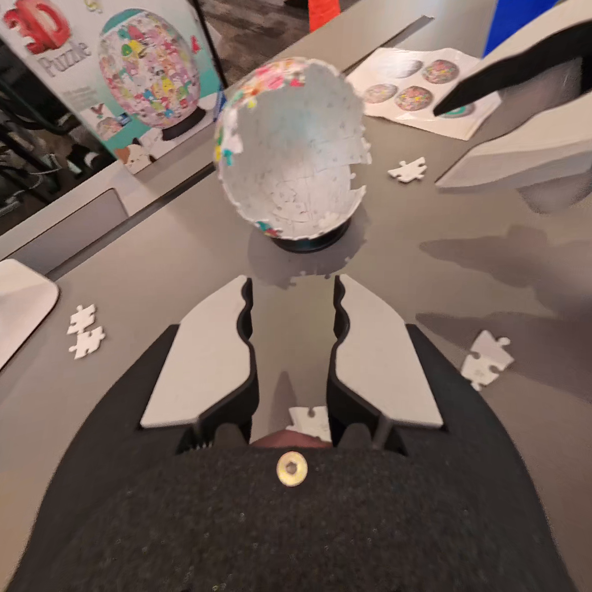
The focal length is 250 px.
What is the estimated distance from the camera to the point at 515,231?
0.708ft

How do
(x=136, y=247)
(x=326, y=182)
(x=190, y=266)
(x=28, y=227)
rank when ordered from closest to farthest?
(x=326, y=182), (x=190, y=266), (x=136, y=247), (x=28, y=227)

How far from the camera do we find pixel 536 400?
0.536 ft

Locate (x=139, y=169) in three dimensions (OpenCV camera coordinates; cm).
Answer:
(-24.4, -19.8, 38.8)

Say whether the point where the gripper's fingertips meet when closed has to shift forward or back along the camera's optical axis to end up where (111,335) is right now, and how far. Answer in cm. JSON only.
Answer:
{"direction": "forward", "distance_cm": 12.2}

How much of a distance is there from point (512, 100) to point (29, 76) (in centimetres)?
169.9

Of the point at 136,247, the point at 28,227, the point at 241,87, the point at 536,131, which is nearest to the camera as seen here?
the point at 536,131

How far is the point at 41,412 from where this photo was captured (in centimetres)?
24.3

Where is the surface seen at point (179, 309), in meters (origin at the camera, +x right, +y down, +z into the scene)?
(-0.123, 0.014, 0.261)

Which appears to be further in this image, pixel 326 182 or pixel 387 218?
pixel 387 218

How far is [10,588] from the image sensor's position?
0.127ft

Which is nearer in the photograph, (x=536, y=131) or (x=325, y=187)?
(x=536, y=131)

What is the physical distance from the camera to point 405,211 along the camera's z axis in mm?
250

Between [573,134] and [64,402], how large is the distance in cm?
39.9

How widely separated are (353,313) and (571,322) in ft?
0.633

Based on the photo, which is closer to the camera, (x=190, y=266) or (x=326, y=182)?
(x=326, y=182)

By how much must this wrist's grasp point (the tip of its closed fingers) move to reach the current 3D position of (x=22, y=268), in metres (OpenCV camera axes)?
(-0.376, -0.028, 0.200)

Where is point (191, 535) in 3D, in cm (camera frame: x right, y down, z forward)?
(-1.7, 3.9, 4.1)

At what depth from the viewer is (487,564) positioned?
0.125ft

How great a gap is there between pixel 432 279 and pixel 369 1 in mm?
590

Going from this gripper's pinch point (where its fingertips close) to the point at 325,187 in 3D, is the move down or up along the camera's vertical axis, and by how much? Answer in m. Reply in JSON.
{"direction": "up", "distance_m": 0.085}

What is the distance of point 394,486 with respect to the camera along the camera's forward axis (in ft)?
0.153

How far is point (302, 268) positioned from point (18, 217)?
8.243 feet

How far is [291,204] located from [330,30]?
18.51 inches

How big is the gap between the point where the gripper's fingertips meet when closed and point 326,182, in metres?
0.116

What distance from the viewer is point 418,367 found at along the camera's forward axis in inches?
2.95

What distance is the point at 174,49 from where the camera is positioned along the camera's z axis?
1.055 ft
